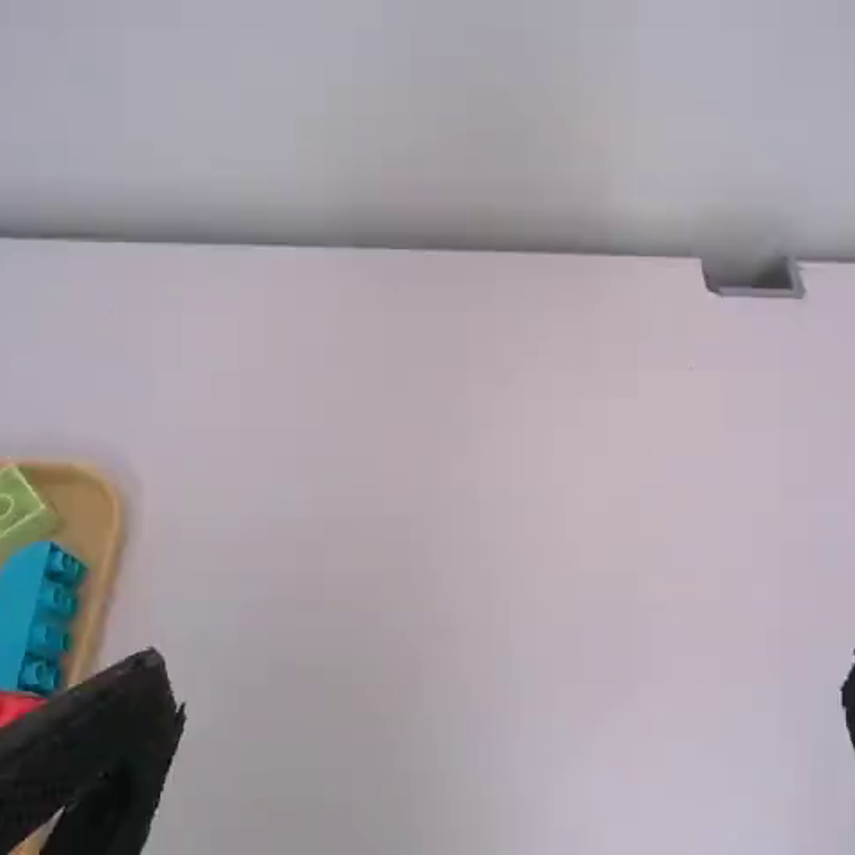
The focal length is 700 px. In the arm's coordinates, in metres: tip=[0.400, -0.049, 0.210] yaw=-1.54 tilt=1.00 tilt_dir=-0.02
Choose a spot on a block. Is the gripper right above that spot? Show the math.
Block: pixel (29, 613)
Where the gripper would land: (472, 800)
Error right in the image ≈ -0.189 m
Error up in the image ≈ 0.067 m
Image right, in the arm's axes = (cos(yaw), sin(yaw)) = (cos(-1.54), sin(-1.54)) = (0.031, -1.000)
Image up, in the arm's axes = (-sin(yaw), cos(yaw)) = (1.000, 0.031)
Move = error right × image right + error up × image up = -0.189 × (0.031, -1.000) + 0.067 × (1.000, 0.031) = (0.061, 0.191) m
New position = tip + move = (0.400, -0.049) + (0.061, 0.191) = (0.461, 0.142) m
Distance to move = √(0.061² + 0.191²) = 0.201 m
Lined up (within 0.02 m)? 0.201 ≥ 0.02, so no
